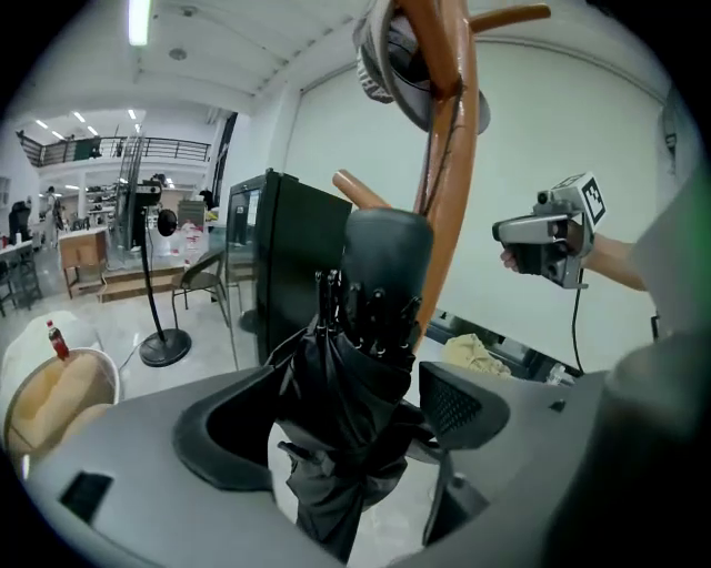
Could you estimate how far the folded black umbrella at pixel (353, 366) is from the camera? -> 8.3 centimetres
How far into the scene is the spot at pixel (331, 362), counting from the camera? -> 8.5 centimetres
How much distance separates the camera from the spot at pixel (471, 222)? -> 70.3 centimetres
